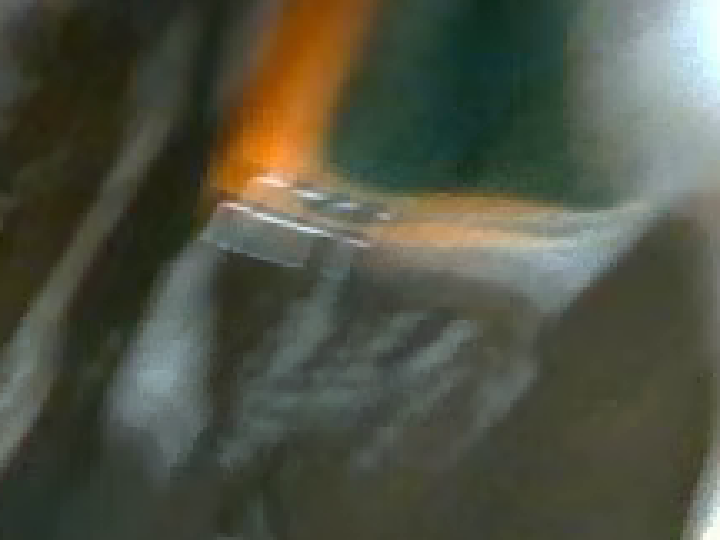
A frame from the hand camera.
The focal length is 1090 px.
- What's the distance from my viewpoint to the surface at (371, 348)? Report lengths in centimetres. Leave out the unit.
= 17.5
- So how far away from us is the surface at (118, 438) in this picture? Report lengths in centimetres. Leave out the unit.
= 16.7
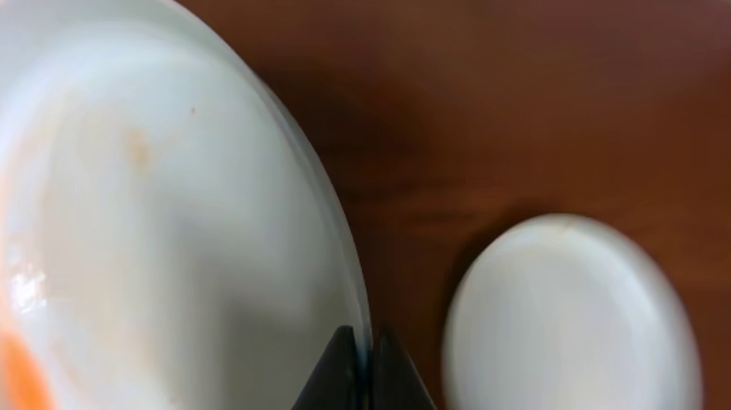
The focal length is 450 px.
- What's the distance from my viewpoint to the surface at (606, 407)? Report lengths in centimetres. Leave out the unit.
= 31.6
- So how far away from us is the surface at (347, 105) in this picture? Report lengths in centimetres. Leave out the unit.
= 32.2
